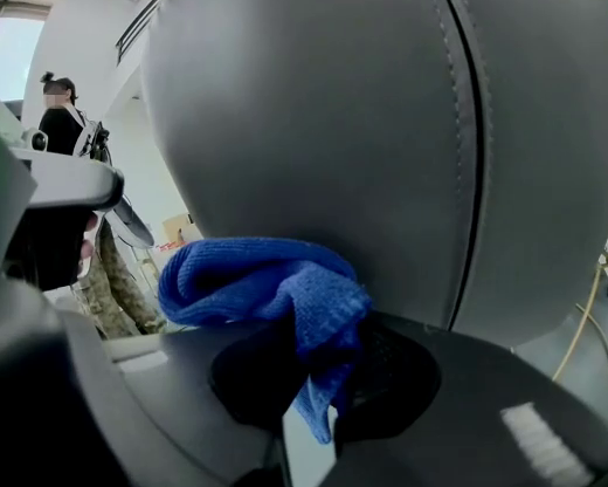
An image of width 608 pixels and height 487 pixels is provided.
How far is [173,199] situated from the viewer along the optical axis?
100.59 inches

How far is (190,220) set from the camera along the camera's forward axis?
8.998ft

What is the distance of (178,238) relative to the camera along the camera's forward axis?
2.540 meters

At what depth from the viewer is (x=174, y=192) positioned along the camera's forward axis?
2.574 meters
